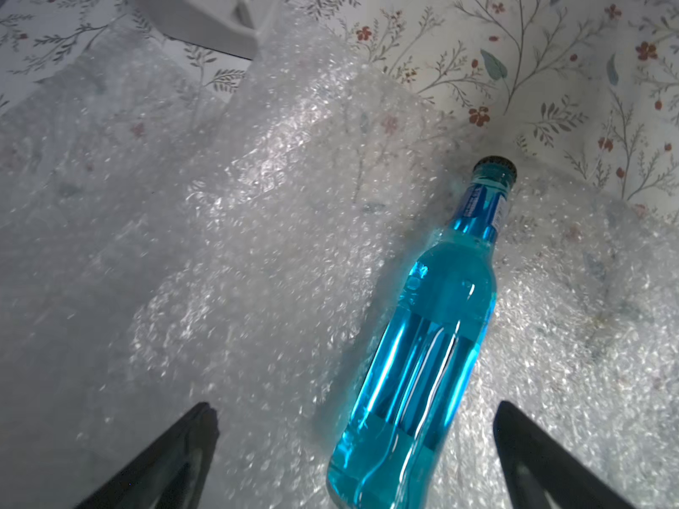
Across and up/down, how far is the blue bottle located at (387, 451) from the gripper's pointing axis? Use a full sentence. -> The sideways and vertical offset from the gripper's axis to the blue bottle located at (387, 451) is 1.8 cm to the right and 6.0 cm down.
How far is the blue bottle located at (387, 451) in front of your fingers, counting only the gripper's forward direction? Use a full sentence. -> The axial distance from the jaws to the blue bottle located at (387, 451) is 2.4 cm.
